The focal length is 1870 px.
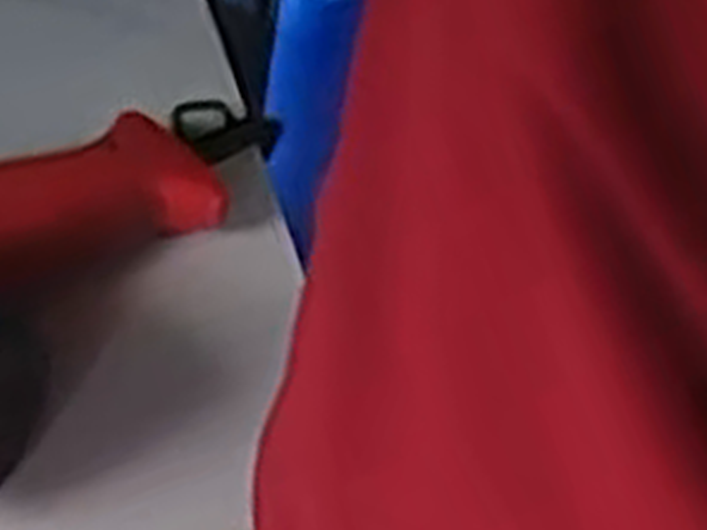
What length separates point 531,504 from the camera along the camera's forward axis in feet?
1.091

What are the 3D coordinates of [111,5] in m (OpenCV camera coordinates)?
(-0.108, -0.116, 0.826)

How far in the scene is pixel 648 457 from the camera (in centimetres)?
31.8

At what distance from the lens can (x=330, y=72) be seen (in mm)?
1731

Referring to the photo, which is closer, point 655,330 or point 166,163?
point 655,330

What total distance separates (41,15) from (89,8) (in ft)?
0.072

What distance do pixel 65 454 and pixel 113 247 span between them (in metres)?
0.088

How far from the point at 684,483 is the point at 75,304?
0.388 metres

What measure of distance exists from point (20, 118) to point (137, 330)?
16.8cm

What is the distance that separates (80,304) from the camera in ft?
2.209

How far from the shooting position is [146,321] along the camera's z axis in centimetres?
68.1

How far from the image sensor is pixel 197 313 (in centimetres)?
69.0

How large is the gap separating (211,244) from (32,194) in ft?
0.247

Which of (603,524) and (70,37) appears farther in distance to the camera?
(70,37)

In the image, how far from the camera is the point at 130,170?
2.259 feet

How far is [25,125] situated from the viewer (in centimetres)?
80.5

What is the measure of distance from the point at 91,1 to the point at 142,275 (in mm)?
185

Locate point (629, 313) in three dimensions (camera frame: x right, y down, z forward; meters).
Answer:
(0.043, 0.008, 0.300)

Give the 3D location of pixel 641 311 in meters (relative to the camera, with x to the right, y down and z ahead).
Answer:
(0.044, 0.007, 0.298)

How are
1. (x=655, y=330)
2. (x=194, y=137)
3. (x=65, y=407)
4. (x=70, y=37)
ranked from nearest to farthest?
(x=655, y=330)
(x=65, y=407)
(x=194, y=137)
(x=70, y=37)

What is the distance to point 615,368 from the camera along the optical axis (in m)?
0.309

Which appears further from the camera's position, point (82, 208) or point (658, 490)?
point (82, 208)

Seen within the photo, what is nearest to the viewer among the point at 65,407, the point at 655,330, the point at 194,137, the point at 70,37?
the point at 655,330
